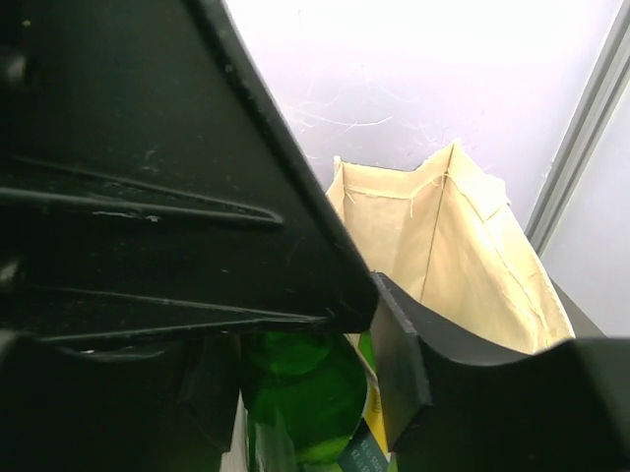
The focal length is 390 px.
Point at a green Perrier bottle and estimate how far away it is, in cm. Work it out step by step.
Location: (305, 381)
Edge pixels: (244, 402), (364, 402)
Apparent size = 364 − 244 = 120 px
True size ≈ 3.5 cm
Distance = focal length × true size / apparent size = 390 × 3.5 / 120 = 11.4 cm
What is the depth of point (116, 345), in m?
0.067
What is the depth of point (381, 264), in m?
0.447
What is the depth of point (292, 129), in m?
0.436
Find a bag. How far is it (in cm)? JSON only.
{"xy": [434, 226], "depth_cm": 45.2}
